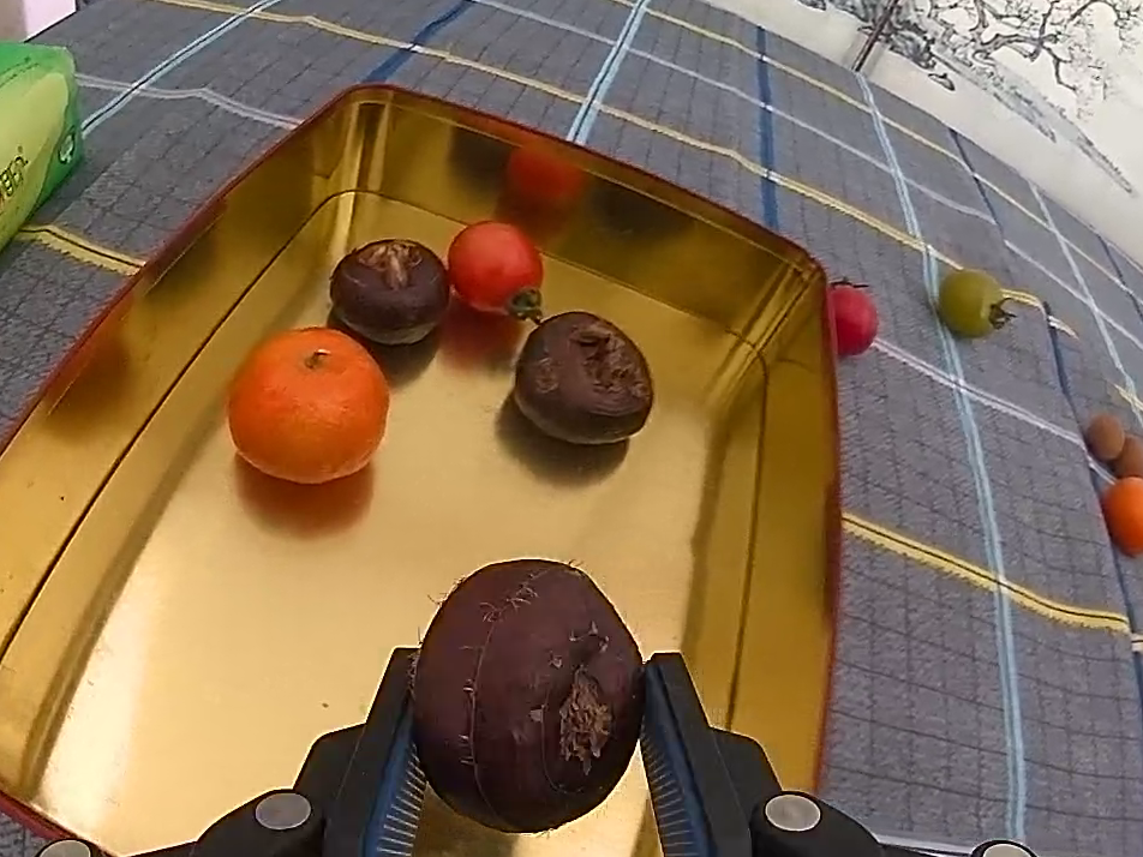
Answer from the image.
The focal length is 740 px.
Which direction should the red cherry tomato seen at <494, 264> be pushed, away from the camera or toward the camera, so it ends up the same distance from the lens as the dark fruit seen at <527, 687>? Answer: toward the camera
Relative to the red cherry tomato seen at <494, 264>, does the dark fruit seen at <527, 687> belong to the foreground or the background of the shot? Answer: the foreground
